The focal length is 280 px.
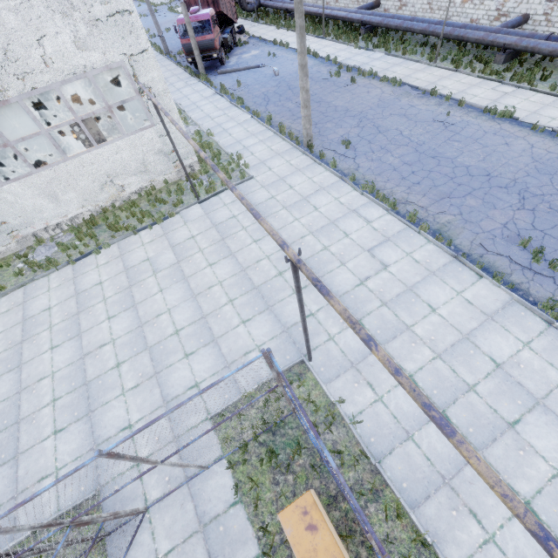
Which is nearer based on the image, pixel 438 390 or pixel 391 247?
pixel 438 390

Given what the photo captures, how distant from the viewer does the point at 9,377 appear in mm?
9109

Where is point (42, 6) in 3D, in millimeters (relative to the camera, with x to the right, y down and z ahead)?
(-7629, -8781, 8992)

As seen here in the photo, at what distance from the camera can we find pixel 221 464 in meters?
6.76

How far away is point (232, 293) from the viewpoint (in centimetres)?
979

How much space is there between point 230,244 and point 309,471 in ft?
26.3

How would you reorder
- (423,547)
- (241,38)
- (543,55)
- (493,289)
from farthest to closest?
1. (241,38)
2. (543,55)
3. (493,289)
4. (423,547)

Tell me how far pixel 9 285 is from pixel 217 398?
1098cm

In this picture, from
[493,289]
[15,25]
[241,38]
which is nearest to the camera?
[493,289]

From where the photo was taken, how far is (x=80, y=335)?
31.8 ft

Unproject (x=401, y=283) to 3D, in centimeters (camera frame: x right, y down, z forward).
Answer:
(394, 15, 898)

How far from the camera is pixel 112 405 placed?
8023 mm

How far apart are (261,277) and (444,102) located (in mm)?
14795

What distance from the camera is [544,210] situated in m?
9.88

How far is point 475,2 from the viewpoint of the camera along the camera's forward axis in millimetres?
20109

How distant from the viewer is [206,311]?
9492mm

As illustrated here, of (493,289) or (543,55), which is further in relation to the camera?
(543,55)

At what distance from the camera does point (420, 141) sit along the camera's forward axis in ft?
44.4

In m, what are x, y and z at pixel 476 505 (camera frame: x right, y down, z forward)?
(4.00, 4.59, 5.66)

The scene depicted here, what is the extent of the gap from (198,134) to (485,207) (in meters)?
15.9

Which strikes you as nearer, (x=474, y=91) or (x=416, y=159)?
(x=416, y=159)

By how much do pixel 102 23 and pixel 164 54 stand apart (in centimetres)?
2686

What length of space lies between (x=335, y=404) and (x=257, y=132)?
1555 centimetres
